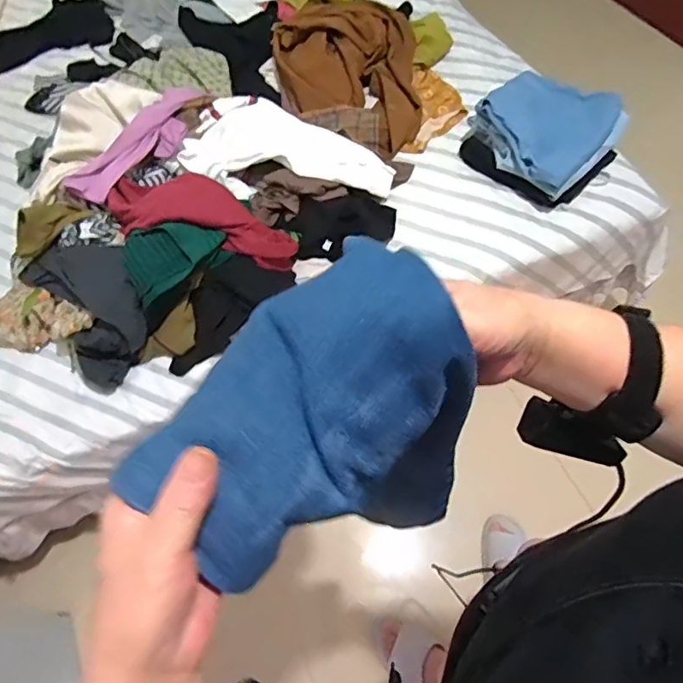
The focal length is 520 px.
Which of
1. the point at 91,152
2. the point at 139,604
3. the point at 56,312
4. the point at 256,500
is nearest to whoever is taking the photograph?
the point at 139,604

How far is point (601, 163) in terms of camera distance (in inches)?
46.86

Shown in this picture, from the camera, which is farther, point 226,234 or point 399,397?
point 226,234

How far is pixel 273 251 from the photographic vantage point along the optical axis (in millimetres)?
996

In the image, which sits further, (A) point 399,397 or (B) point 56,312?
(B) point 56,312

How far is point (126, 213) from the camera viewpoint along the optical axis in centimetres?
92.1

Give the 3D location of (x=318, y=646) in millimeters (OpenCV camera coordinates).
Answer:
(-55, 711, 1227)

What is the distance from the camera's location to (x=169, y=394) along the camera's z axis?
3.257 feet

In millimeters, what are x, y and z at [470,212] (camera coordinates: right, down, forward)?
(283, -285, 1160)

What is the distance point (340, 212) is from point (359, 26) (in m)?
0.473

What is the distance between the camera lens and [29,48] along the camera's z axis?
1465 millimetres

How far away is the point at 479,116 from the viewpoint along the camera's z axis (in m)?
1.124

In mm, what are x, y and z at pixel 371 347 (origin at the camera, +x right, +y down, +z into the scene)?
(16, 3, 284)

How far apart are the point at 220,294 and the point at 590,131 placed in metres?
0.863

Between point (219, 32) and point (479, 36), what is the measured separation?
704 mm

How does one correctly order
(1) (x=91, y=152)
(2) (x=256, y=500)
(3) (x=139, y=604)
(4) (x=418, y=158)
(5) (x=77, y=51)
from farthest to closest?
(5) (x=77, y=51), (4) (x=418, y=158), (1) (x=91, y=152), (2) (x=256, y=500), (3) (x=139, y=604)

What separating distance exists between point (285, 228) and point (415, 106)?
457 millimetres

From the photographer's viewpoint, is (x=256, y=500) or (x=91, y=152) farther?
(x=91, y=152)

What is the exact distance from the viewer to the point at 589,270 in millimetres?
1262

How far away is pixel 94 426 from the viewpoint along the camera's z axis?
37.76 inches

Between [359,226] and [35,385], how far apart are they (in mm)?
722

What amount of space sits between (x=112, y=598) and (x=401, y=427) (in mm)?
167

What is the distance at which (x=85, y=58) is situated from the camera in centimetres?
138.6
